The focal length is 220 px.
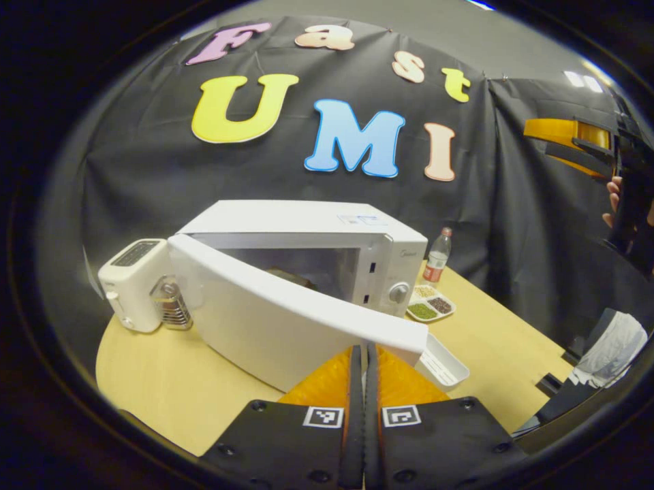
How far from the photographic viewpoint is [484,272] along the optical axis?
97.7 cm

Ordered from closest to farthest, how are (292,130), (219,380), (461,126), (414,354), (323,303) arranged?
(414,354) → (323,303) → (219,380) → (292,130) → (461,126)

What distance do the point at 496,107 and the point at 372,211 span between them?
4.000ft

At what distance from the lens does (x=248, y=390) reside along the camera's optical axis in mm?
287

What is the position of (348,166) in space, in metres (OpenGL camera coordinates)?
(0.067, 0.312, -0.713)

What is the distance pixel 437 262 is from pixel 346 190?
417 mm

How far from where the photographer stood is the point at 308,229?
0.348 meters

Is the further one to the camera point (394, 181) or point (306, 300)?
point (394, 181)

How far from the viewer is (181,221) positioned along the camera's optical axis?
59.9cm

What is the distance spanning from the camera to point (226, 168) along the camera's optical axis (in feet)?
1.973

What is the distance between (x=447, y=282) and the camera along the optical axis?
694 millimetres

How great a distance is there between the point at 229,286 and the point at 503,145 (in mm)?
1332

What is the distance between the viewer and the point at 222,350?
30.6 cm

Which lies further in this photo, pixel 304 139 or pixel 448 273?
pixel 448 273

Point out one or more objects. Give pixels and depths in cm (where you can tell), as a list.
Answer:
- door (285, 316): 16.5 cm
- white tray (442, 365): 33.5 cm
- food (292, 278)
- small wire rack (173, 312)
- white toaster (129, 283)
- wooden table (163, 388)

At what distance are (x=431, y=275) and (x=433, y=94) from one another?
0.901m

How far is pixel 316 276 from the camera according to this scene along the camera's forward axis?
0.596 m

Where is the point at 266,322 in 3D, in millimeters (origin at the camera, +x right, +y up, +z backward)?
(-58, -79, -182)
